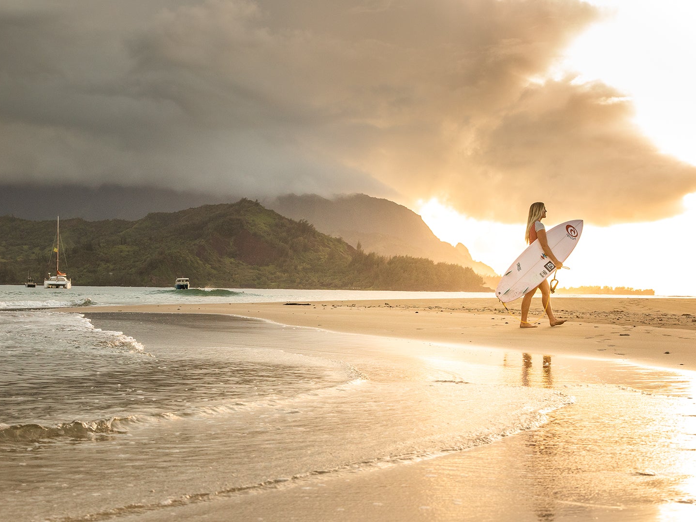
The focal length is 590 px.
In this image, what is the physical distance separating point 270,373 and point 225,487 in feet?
16.6

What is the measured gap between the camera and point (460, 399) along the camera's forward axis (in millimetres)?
6548

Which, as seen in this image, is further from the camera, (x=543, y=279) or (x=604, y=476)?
(x=543, y=279)

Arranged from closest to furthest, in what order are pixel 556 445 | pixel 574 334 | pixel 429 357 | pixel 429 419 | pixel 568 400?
1. pixel 556 445
2. pixel 429 419
3. pixel 568 400
4. pixel 429 357
5. pixel 574 334

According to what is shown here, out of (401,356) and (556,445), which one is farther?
(401,356)

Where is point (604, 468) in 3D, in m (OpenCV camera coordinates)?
(1.64, 1.33, 3.88)

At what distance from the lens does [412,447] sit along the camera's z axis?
173 inches

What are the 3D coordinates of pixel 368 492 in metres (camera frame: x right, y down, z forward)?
(0.11, 1.31, 3.33)

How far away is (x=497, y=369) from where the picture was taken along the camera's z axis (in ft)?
30.4

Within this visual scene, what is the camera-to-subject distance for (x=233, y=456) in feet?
13.4

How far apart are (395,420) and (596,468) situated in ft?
6.29

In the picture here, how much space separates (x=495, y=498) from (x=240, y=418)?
286cm

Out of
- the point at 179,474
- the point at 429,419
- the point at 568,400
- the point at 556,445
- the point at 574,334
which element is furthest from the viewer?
the point at 574,334

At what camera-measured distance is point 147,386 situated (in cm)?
712

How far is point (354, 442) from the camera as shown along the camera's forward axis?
4.54m

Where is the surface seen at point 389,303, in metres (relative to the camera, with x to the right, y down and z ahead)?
(2.96, 3.13, 43.06)

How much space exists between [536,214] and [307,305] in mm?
24885

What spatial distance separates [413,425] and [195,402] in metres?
2.35

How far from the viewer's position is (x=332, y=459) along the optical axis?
401cm

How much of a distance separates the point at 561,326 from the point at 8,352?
47.6 ft

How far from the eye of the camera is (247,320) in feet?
76.1

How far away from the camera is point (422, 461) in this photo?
4.06 meters

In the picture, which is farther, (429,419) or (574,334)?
(574,334)
